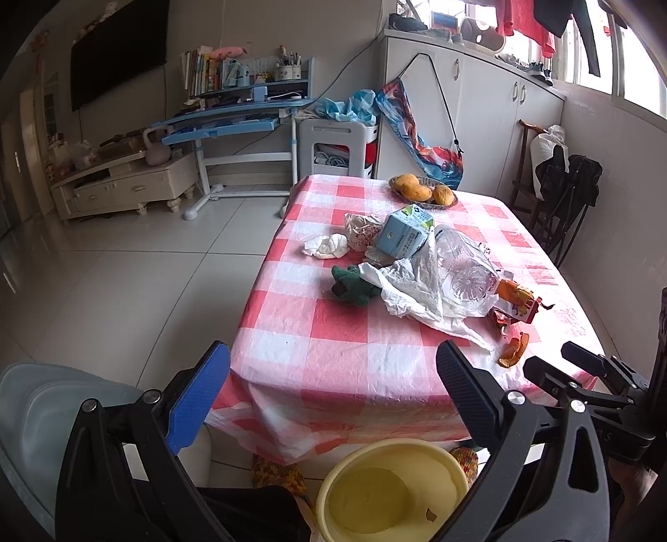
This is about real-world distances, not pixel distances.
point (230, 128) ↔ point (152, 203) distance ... 38.6 inches
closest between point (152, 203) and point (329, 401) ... point (329, 401)
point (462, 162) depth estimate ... 45.7 inches
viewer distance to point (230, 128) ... 34.6 inches
